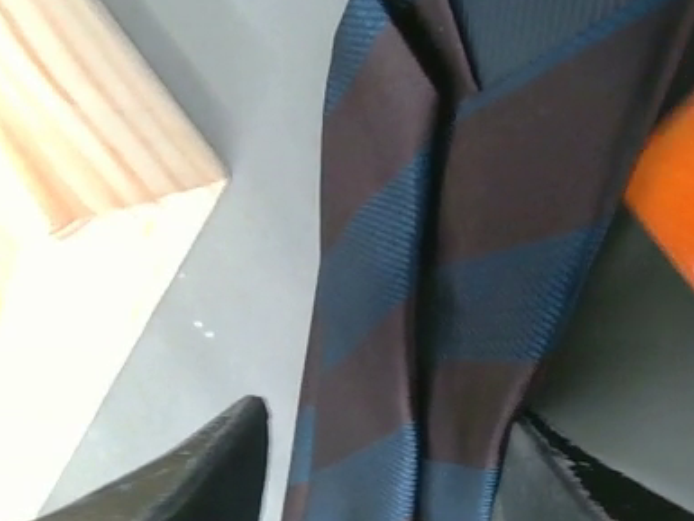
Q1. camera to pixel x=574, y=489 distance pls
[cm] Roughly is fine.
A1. 9 cm

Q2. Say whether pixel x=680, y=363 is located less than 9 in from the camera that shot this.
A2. yes

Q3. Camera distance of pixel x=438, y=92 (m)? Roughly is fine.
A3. 0.12 m

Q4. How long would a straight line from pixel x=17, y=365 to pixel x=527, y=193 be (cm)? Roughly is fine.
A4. 15 cm

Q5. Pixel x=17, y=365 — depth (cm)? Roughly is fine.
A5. 19 cm

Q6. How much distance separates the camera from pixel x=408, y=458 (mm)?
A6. 143 mm

